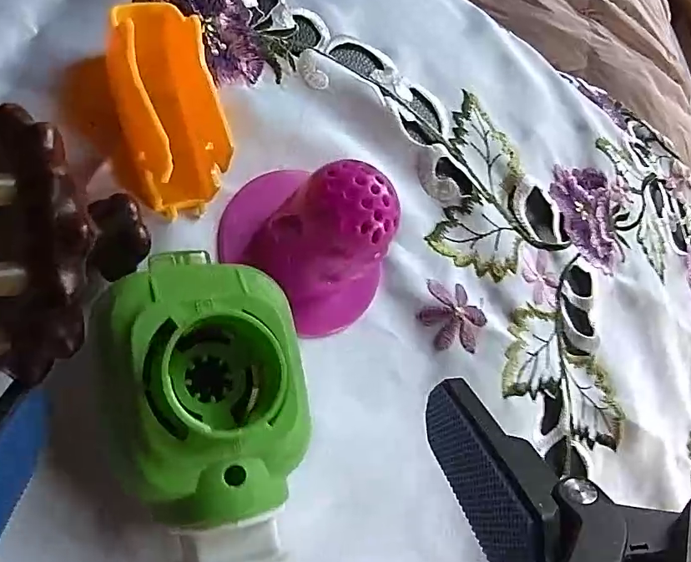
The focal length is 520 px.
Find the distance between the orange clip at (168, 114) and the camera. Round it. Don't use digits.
Five inches.
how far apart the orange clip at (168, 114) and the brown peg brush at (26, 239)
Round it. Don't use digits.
Three inches.
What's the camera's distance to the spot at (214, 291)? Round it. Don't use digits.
Four inches.
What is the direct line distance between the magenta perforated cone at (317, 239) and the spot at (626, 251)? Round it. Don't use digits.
Eight inches.
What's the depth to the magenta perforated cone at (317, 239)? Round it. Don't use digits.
Five inches.
